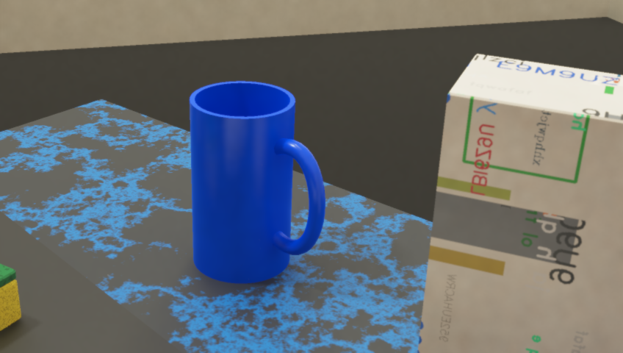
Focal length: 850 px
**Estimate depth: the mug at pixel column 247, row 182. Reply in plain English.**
Seen from the camera, the mug at pixel column 247, row 182 lies at a depth of 52.1 cm.

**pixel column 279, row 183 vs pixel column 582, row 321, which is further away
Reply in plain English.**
Of pixel column 279, row 183 and pixel column 582, row 321, the one with the larger depth is pixel column 279, row 183.

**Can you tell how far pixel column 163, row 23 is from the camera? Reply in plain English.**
The scene depth at pixel column 163, row 23 is 362.8 cm.

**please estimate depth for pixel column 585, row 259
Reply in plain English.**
The distance between the lens and pixel column 585, row 259 is 34.8 cm.

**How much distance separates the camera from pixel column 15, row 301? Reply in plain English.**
The camera sees pixel column 15, row 301 at a depth of 49.5 cm.

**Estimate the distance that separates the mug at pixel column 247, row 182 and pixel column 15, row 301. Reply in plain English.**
The Euclidean distance from the mug at pixel column 247, row 182 to pixel column 15, row 301 measures 15.2 cm.

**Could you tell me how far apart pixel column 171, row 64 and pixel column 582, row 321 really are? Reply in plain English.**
From pixel column 171, row 64 to pixel column 582, row 321 it is 317.4 cm.

